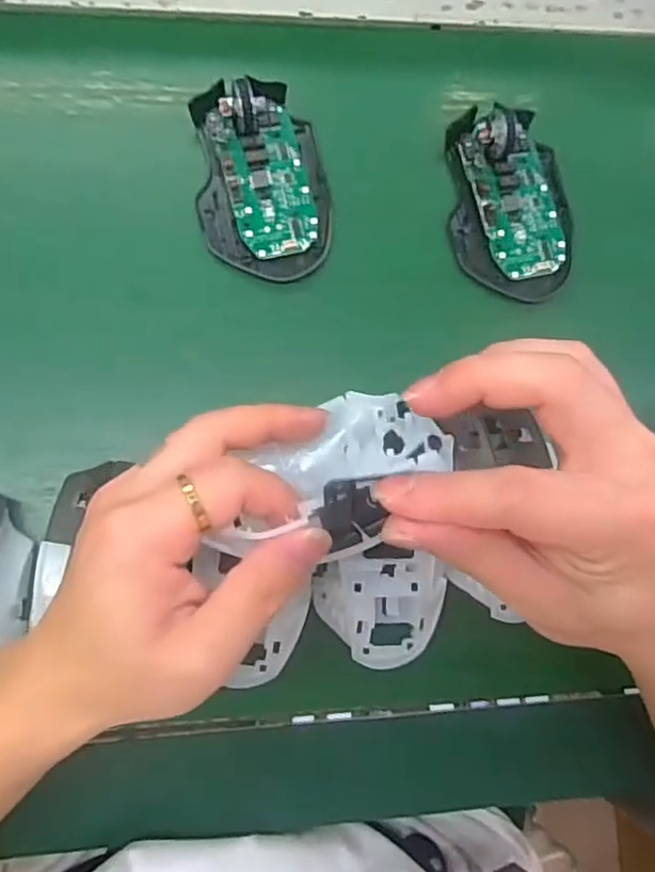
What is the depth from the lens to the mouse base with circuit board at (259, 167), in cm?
36.2
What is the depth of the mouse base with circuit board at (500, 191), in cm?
38.3
